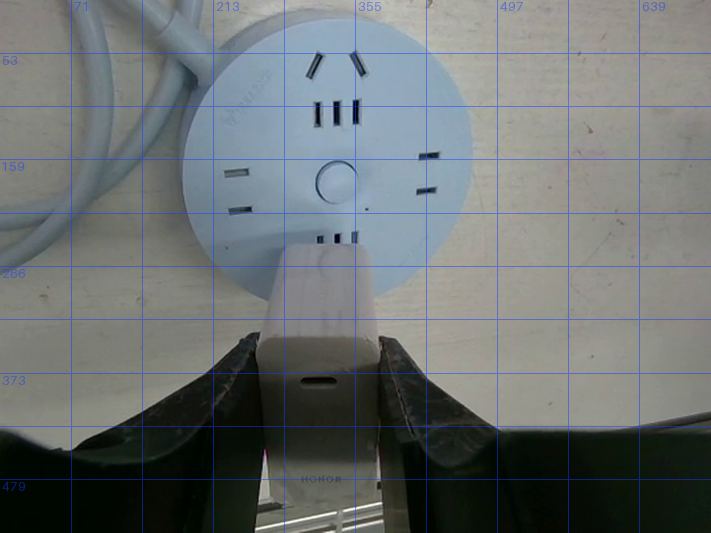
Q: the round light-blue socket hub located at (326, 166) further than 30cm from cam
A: no
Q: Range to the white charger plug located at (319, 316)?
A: 13cm
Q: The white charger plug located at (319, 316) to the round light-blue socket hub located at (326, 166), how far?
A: 6cm
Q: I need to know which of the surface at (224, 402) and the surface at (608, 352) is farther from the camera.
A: the surface at (608, 352)
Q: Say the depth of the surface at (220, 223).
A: 17cm
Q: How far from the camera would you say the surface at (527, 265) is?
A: 26cm
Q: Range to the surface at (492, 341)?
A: 28cm
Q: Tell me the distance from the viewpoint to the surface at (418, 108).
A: 17cm
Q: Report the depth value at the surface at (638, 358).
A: 32cm
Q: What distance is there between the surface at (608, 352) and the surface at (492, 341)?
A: 9cm
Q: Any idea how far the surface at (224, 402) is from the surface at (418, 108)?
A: 12cm
